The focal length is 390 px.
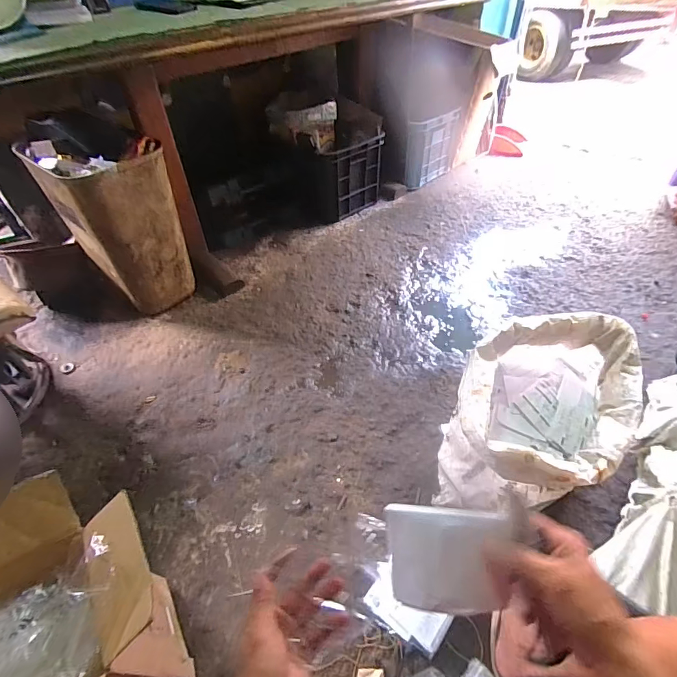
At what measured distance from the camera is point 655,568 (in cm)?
58.0

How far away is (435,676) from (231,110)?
1.816 m

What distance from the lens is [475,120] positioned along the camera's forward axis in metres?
1.891

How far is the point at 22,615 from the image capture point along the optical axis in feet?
1.566

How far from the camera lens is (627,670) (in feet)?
0.977

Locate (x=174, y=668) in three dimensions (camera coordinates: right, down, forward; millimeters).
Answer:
(-244, 492, 590)

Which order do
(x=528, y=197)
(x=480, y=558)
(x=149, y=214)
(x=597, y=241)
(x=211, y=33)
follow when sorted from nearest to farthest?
(x=480, y=558)
(x=211, y=33)
(x=149, y=214)
(x=597, y=241)
(x=528, y=197)

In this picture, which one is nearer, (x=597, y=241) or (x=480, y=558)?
(x=480, y=558)

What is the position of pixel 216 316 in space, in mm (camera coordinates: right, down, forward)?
(-417, -76, 1359)

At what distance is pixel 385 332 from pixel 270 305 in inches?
16.54

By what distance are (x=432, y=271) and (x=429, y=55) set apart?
0.857 m

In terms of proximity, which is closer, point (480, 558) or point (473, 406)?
point (480, 558)

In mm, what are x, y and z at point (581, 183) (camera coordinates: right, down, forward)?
(1188, -755, 1899)

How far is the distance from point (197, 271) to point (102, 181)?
18.89 inches

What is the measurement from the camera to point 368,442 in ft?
3.323

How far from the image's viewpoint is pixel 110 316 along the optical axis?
4.351 ft

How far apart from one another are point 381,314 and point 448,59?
1125mm

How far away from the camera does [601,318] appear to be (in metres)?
0.815

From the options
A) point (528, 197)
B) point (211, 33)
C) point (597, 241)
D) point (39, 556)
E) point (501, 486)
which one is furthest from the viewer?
point (528, 197)

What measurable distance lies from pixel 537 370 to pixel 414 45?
1.310 metres

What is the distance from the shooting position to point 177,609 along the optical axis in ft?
2.459

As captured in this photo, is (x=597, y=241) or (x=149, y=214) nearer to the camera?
(x=149, y=214)

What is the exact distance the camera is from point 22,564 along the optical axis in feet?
1.737
